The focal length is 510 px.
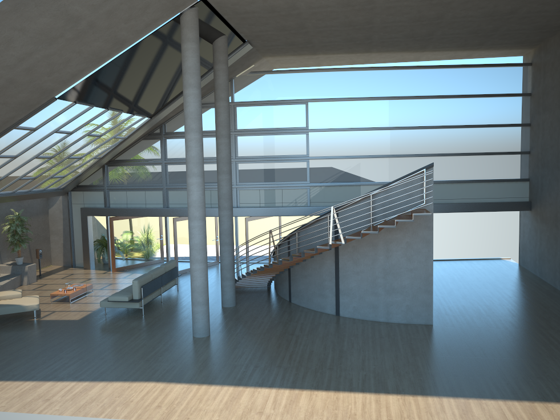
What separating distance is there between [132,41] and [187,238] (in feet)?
27.6

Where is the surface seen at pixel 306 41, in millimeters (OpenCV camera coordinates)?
(760, -4767, 14351)

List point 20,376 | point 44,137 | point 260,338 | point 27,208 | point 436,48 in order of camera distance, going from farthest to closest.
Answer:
1. point 27,208
2. point 436,48
3. point 44,137
4. point 260,338
5. point 20,376

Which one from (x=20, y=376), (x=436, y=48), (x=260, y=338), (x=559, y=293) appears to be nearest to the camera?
(x=20, y=376)

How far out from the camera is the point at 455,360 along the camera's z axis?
30.7ft

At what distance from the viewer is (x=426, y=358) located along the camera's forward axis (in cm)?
953

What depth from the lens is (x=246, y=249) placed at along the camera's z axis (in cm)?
1659

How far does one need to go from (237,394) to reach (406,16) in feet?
30.6

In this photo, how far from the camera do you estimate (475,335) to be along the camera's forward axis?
10.7 meters

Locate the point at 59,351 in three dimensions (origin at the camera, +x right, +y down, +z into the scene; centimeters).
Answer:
(-449, 288, 1028)

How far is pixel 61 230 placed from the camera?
62.9ft

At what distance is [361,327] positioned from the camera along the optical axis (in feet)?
37.3

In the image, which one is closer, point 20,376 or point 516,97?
point 20,376

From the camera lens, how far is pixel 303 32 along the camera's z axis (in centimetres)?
1328

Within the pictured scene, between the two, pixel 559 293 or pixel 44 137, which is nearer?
pixel 44 137

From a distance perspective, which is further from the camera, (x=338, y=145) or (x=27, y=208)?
(x=27, y=208)

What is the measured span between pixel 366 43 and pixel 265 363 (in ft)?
31.9

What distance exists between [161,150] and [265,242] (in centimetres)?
482

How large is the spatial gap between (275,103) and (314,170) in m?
2.56

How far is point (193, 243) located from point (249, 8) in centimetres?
531

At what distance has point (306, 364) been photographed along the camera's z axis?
9344mm

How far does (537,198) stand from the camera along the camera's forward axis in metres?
15.9

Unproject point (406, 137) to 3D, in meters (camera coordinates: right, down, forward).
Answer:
(4.10, -2.35, 16.51)
